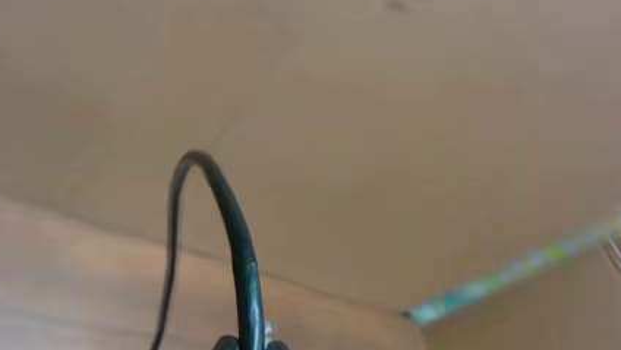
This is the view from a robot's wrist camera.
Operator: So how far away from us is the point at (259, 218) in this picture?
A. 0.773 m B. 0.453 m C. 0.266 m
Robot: A.
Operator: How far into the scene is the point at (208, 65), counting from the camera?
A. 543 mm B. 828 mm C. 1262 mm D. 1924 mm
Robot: A.
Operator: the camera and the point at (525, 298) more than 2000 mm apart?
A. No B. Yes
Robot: A.
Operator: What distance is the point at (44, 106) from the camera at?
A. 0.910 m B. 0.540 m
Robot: B.
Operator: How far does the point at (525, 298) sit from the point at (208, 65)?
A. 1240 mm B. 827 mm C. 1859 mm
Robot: B.
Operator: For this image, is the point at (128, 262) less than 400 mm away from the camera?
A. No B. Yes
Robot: A.
